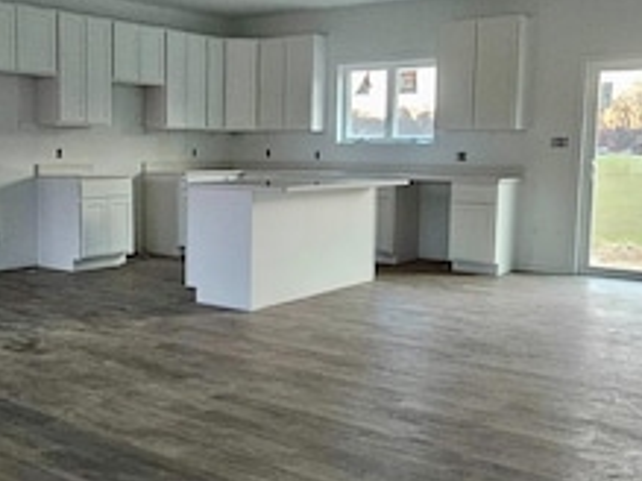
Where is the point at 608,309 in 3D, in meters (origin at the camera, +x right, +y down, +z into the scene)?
(2.05, 0.50, 6.29)

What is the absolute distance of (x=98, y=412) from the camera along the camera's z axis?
11.8 feet

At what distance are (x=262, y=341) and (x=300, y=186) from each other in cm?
155

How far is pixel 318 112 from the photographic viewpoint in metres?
9.20

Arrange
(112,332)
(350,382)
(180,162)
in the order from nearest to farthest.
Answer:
(350,382) < (112,332) < (180,162)

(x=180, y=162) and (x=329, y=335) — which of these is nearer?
(x=329, y=335)

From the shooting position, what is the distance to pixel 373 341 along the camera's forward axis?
5.04m

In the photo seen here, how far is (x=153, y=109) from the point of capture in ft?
28.4

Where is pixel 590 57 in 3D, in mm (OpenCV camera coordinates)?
(2367, -1642, 7667)

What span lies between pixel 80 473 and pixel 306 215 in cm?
365

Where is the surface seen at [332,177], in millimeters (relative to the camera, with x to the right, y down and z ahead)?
(87, -663, 8707)

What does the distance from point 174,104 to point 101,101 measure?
3.49 feet

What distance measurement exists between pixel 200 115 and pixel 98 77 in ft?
5.11

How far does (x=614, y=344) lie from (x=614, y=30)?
3.50 metres

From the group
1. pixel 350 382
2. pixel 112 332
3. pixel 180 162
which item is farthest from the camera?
pixel 180 162

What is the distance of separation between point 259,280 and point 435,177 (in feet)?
9.35

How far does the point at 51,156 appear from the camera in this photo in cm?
769

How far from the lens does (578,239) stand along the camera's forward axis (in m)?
7.92

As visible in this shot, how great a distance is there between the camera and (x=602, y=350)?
5027 millimetres

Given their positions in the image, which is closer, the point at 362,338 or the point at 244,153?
the point at 362,338

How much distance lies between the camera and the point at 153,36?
8.31 metres

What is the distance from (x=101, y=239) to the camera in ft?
24.7
